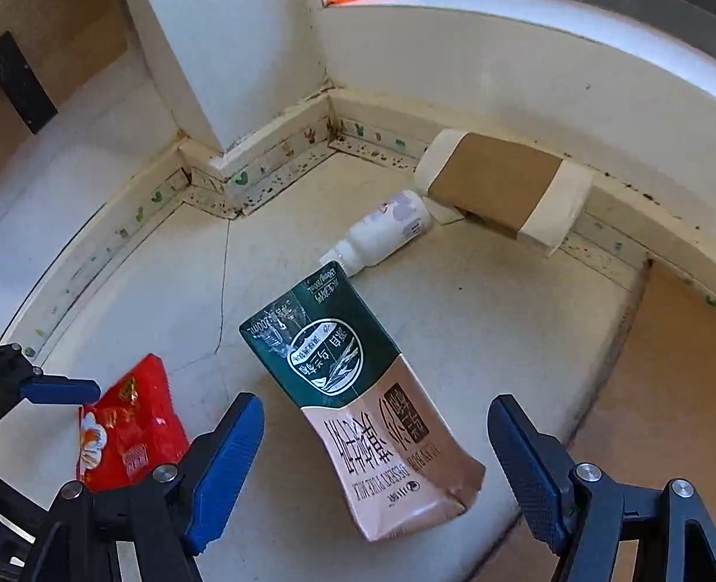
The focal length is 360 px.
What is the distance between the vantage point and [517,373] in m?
0.150

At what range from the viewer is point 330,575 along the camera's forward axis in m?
0.122

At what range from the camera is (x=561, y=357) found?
0.148 meters

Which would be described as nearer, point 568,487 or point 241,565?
point 568,487

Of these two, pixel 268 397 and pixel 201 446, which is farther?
pixel 268 397

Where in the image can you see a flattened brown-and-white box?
(506, 190)

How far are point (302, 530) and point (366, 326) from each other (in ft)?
0.316

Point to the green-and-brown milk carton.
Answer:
(360,406)

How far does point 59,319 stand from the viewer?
9.21 inches

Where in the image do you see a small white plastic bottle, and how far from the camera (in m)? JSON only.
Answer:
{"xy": [389, 231], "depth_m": 0.184}

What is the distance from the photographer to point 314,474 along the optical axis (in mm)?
147

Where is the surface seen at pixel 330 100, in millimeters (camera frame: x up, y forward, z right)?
(136, 235, -20)

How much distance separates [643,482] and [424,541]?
10.2 centimetres

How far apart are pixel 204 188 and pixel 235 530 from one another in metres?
0.224

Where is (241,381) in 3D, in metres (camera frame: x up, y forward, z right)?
(-0.045, 0.176, -0.060)

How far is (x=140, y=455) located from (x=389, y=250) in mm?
167

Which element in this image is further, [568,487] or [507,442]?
[507,442]

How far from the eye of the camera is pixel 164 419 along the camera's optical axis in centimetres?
15.7

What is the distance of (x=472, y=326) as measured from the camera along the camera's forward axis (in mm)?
165

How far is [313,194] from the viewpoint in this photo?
231mm
